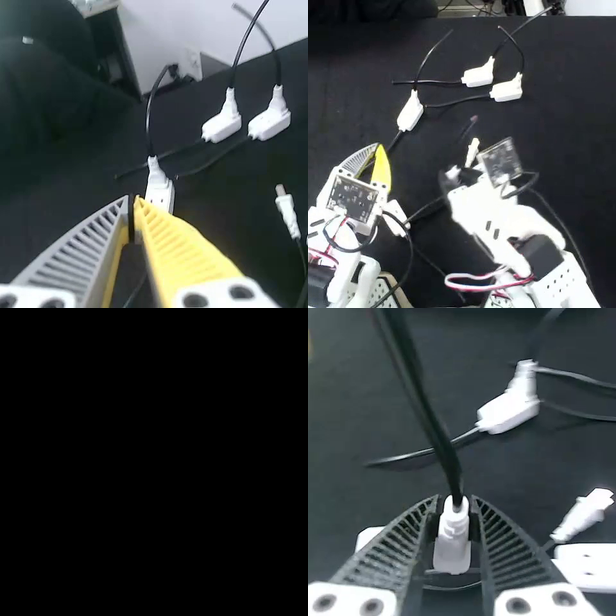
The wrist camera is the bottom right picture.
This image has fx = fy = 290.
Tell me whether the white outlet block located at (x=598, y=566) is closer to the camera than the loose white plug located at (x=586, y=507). yes
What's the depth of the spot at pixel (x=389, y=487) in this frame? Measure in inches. 11.0
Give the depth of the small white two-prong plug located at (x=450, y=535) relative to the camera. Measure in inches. 4.7
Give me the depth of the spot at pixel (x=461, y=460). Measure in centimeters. 27.8
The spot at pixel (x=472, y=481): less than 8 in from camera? no
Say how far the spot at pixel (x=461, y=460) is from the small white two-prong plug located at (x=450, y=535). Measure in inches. 6.3
